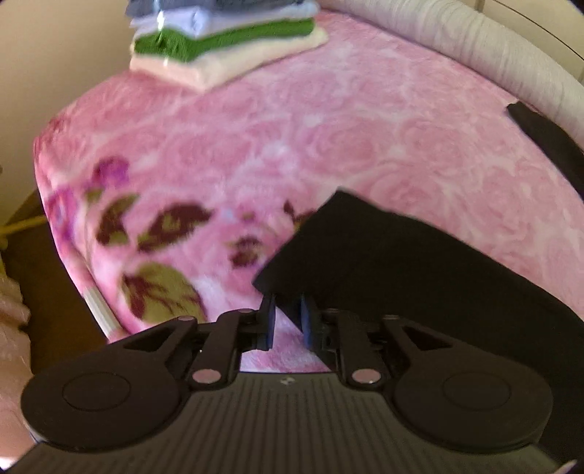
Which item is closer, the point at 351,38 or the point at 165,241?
the point at 165,241

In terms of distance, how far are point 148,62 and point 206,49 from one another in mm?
126

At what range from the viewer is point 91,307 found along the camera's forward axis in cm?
18.1

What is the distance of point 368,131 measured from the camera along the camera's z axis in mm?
292

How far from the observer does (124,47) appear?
35.42 inches

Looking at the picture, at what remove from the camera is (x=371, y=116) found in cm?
31.2

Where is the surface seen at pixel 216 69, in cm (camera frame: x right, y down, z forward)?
(-9.2, -22.1, 30.9)

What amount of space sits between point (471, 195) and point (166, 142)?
1.103 feet

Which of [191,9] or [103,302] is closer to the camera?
[103,302]

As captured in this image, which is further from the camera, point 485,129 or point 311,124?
point 485,129

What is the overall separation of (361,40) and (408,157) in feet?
1.33

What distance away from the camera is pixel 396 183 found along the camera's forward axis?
24.7cm

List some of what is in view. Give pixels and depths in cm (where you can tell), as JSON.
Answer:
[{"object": "black garment", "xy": [394, 269]}, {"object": "pink rose-patterned blanket", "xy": [328, 145], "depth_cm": 27.2}, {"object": "grey bolster", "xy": [474, 43], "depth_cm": 40.8}]

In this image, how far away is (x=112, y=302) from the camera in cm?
17.9

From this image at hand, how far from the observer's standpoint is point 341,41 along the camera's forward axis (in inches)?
18.39

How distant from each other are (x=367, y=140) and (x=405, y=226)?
0.420ft

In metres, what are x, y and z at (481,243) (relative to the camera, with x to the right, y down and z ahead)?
(0.187, 0.009, 0.213)

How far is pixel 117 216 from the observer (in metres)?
0.21
